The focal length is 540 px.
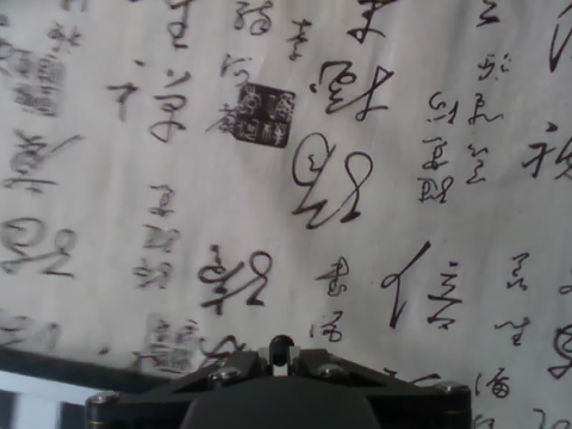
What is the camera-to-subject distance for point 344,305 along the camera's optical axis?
0.969ft

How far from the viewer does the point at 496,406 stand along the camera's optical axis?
300mm

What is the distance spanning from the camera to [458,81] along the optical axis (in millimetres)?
282

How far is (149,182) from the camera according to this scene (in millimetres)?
290

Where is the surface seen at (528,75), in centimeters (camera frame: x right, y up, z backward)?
(12.6, 7.2, -28.0)

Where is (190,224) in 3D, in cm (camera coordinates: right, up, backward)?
(-5.2, -0.5, -29.2)

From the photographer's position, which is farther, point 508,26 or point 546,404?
point 546,404

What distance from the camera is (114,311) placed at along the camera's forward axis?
0.30 metres

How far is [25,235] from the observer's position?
0.965 ft

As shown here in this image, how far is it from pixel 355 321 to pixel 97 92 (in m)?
0.18

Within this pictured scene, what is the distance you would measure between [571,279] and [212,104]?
214 mm

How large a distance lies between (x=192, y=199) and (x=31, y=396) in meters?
0.14

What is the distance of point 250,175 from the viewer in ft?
0.95

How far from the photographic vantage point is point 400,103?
0.28 metres

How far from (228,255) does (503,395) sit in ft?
0.56

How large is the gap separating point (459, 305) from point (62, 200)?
0.22m

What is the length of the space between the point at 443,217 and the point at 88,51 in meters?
0.21

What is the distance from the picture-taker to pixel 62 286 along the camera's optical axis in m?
0.30

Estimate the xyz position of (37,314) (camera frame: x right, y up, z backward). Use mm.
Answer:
(-137, -55, -299)
